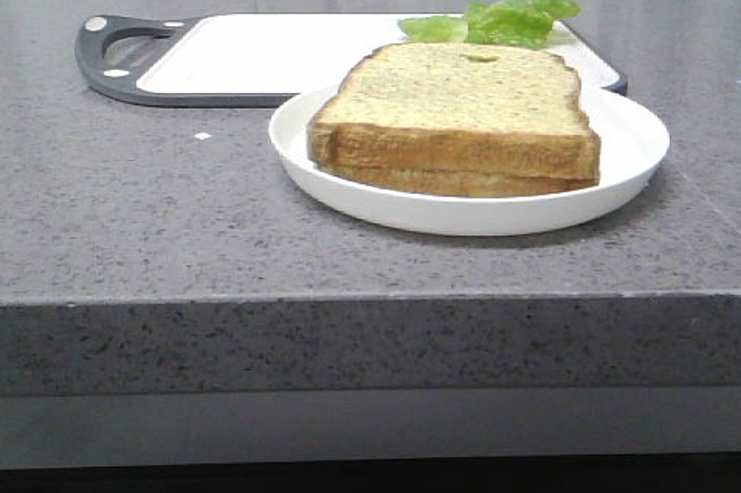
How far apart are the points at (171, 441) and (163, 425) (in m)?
0.008
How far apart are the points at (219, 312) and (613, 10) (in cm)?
73.5
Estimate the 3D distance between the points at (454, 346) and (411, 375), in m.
0.019
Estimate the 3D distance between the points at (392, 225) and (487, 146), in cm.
4.8
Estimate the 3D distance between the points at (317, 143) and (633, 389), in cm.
16.1
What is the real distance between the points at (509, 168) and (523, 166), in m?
0.005
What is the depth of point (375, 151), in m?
0.304
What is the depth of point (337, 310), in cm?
26.3
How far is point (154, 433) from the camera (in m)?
0.306
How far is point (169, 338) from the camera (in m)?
0.265
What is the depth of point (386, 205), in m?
0.289
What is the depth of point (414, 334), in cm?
26.8
